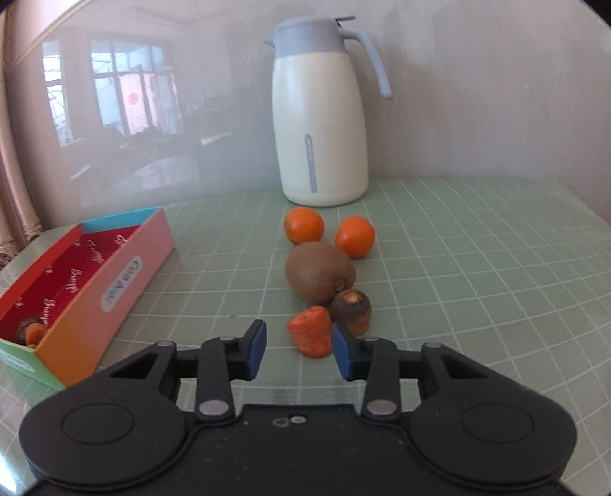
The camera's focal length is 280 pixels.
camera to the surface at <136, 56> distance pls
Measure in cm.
37.2 centimetres
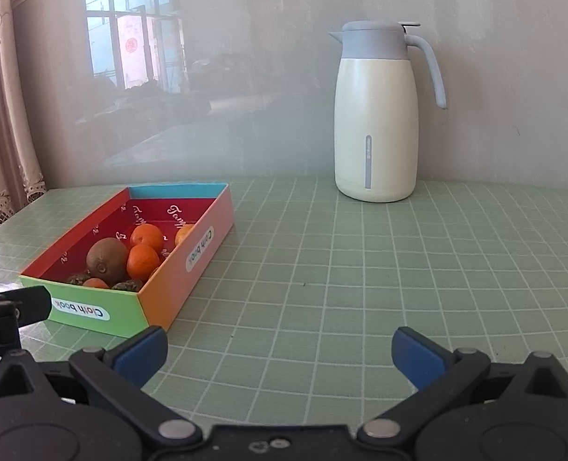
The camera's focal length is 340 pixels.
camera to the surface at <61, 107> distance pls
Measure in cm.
66.5 centimetres
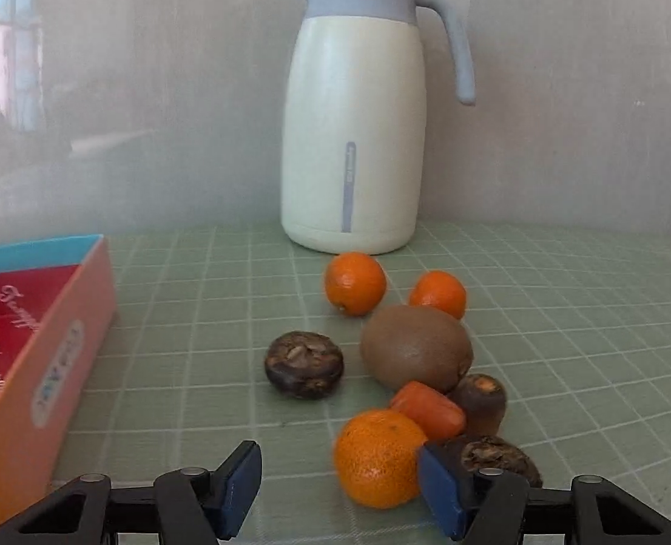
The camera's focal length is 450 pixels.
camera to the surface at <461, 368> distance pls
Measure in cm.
21.4 centimetres
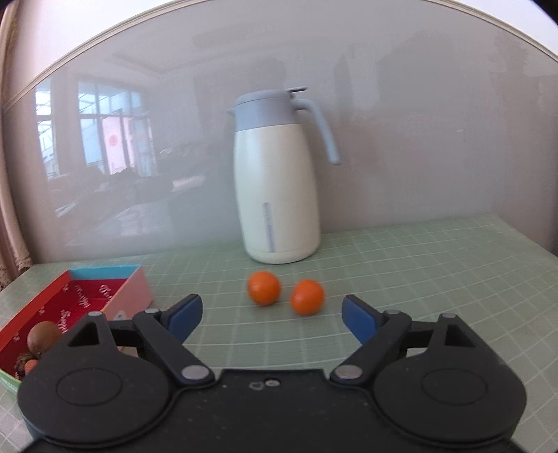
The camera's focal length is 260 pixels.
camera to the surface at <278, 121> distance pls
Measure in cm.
34.3 centimetres
